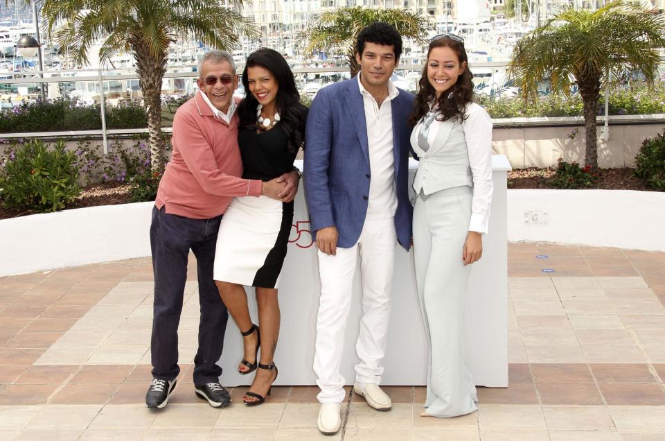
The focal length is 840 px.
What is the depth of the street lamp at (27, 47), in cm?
1038.3
